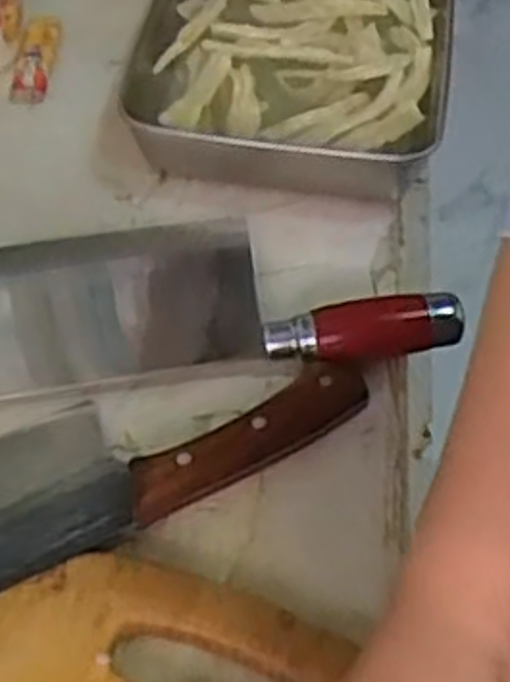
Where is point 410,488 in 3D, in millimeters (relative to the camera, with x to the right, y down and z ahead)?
(73, 68, 527)

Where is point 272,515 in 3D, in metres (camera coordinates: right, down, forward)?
(0.009, 0.079, 0.529)

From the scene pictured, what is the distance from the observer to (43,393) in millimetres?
563

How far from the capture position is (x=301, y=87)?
2.197 feet

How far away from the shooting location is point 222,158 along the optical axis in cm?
64.2

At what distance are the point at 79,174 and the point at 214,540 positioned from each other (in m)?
0.254

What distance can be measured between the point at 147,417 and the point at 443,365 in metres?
0.153

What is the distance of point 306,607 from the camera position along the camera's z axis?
0.494 meters

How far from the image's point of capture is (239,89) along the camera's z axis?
0.665 meters

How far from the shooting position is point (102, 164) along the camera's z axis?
0.671m

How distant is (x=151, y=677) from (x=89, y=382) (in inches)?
5.96

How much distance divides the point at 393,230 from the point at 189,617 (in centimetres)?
25.0

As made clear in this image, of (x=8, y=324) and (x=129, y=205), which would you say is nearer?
(x=8, y=324)

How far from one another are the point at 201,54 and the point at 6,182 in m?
0.142

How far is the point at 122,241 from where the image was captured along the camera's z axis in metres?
0.616

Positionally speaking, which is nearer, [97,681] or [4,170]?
[97,681]

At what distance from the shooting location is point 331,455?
0.546m

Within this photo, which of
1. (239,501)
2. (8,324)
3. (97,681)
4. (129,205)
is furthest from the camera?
(129,205)

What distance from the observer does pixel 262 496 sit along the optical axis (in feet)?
1.754

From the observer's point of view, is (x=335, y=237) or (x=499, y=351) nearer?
(x=499, y=351)

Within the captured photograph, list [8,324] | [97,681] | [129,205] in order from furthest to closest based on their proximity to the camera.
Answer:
[129,205], [8,324], [97,681]

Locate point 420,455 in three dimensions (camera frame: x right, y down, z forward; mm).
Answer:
(79, 54, 541)

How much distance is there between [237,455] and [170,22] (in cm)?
30.6
